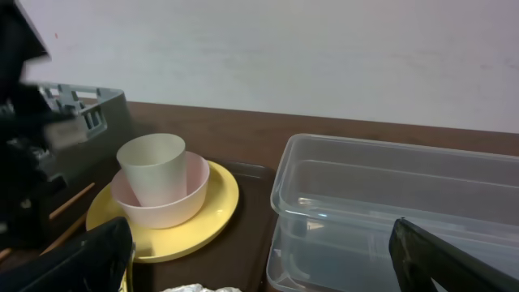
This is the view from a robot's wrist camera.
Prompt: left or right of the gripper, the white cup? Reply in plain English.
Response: To center on the white cup, the arm must translate left.

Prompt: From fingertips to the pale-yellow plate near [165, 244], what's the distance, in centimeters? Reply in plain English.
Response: The Euclidean distance from the gripper fingertips to the pale-yellow plate is 23.3 centimeters.

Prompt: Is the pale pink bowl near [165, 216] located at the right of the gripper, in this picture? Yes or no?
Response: No

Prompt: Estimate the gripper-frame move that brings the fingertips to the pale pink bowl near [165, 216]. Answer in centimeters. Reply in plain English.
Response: The fingertips will meet the pale pink bowl near [165, 216] after a gripper-frame move of 10.4 centimeters left, 12.4 centimeters down and 16.2 centimeters forward.

